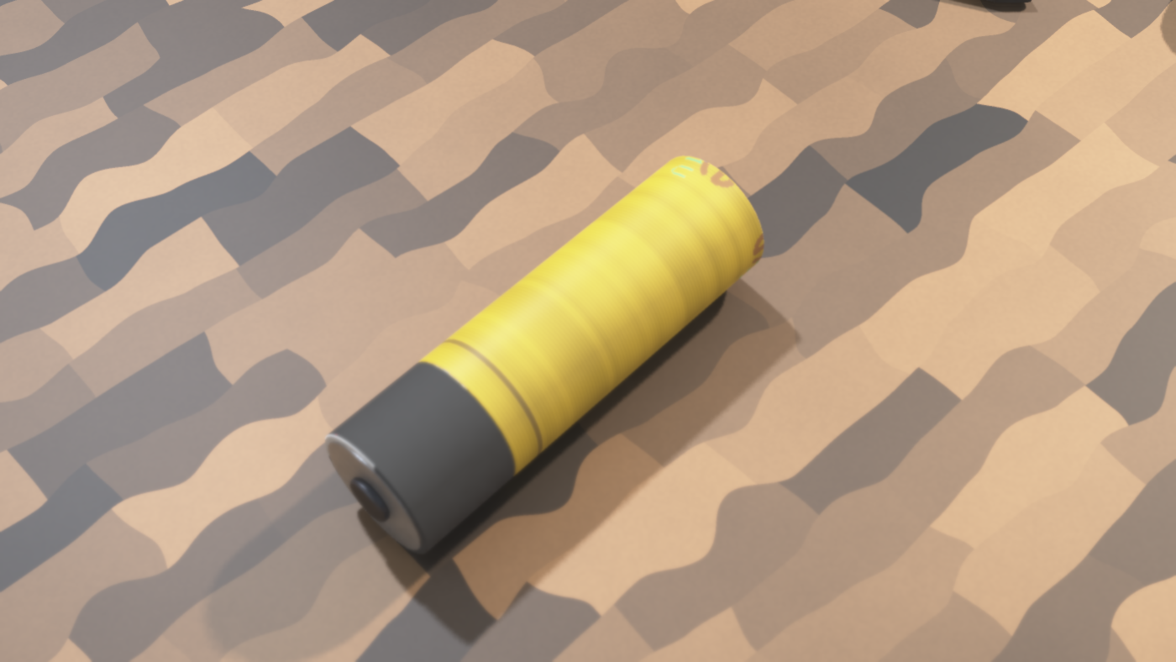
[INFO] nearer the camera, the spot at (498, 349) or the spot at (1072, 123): the spot at (498, 349)
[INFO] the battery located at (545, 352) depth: 8 inches
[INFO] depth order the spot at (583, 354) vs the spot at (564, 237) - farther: the spot at (564, 237)
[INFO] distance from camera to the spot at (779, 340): 9 inches
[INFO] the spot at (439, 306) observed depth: 9 inches
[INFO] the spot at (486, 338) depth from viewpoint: 8 inches
